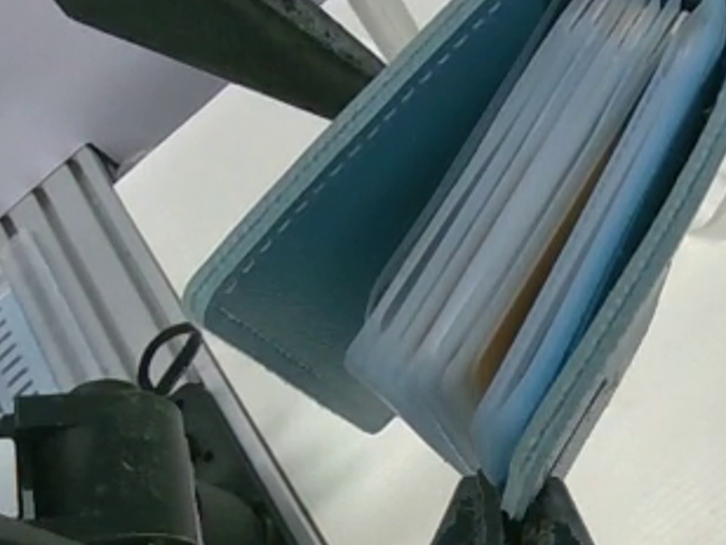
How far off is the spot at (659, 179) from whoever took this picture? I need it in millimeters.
109

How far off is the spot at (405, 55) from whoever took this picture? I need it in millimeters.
121

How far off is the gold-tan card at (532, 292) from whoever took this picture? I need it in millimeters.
114

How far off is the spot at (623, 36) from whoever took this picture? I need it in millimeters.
118

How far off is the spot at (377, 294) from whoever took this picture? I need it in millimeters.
123

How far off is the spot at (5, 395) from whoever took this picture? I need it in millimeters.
658

